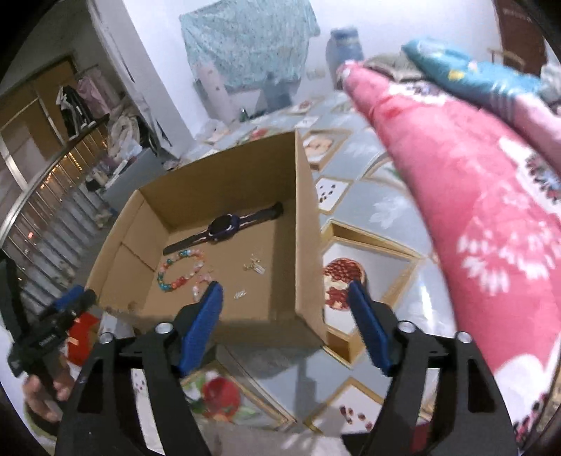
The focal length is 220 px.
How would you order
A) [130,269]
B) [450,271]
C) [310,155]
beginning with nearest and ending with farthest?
[450,271] < [130,269] < [310,155]

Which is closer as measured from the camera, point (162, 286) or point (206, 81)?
point (162, 286)

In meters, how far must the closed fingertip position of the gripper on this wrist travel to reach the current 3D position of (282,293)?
0.113

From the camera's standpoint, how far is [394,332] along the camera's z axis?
0.068 meters

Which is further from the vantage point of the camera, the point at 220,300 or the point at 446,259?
the point at 446,259

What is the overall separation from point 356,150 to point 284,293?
25.9cm

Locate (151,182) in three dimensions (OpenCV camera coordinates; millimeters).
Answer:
(-224, -80, 301)

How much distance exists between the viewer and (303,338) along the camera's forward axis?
15.1 cm

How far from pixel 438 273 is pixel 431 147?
0.203 meters

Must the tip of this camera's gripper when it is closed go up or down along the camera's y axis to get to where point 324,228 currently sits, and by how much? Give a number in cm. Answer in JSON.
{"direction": "up", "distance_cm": 3.9}

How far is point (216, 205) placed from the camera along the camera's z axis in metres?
0.338

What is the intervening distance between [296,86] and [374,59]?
4.843 ft

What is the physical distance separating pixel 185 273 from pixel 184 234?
8.6cm

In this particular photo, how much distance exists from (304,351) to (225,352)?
0.090 m

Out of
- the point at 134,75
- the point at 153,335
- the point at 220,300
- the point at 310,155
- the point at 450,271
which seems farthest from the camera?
the point at 134,75

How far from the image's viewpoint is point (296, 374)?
17.5cm

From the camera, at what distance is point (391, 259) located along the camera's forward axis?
20.7cm

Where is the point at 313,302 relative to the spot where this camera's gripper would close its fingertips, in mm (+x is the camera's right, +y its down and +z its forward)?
(17, 13, 14)

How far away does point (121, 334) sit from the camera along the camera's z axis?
0.259 metres

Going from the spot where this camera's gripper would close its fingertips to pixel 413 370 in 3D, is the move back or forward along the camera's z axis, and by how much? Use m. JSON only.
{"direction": "back", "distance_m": 0.081}

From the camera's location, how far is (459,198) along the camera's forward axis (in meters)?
0.198

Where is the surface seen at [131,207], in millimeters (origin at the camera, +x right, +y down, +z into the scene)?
(-263, -39, 293)

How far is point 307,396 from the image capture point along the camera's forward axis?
158mm

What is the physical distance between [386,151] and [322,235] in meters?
0.197

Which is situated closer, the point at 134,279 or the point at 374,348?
the point at 374,348

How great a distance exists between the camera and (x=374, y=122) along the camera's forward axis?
41.3 cm

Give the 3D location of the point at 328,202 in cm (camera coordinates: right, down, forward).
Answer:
(5.8, -4.0, 29.8)
